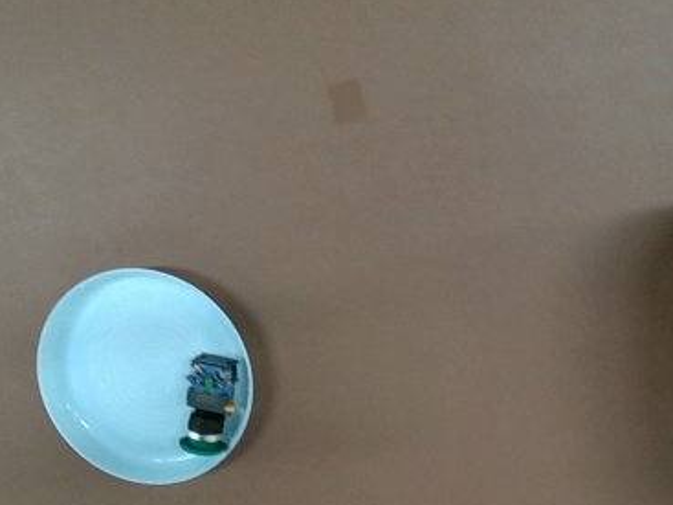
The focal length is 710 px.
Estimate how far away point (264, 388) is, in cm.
59.2
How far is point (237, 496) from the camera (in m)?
0.619
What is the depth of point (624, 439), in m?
0.566
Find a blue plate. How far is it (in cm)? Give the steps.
Position in the image: (123, 333)
Edges: (39, 376), (252, 376)
Span in pixels = 252 - 39 = 213 px
Actual span ≈ 18.2 cm
Distance from the camera = focal length · actual span / span in pixels = 710 · 18.2 / 213 = 60.7 cm
